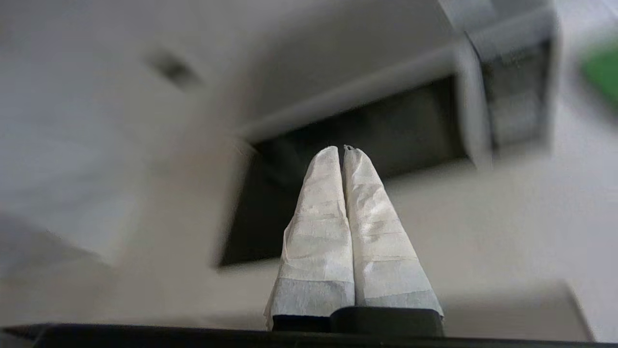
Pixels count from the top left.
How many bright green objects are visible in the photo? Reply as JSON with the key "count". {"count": 1}
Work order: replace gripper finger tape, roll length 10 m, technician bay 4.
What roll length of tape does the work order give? The work order gives a roll length of 10 m.
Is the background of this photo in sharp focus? No, the background is blurry.
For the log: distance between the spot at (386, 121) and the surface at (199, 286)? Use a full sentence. The spot at (386, 121) and the surface at (199, 286) sit about 613 mm from each other.
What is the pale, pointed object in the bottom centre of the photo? It is a pair of gripper fingers covered in whitish tape, held close together.
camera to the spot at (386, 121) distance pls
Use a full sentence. The z-distance from the camera to the spot at (386, 121) is 502 mm.
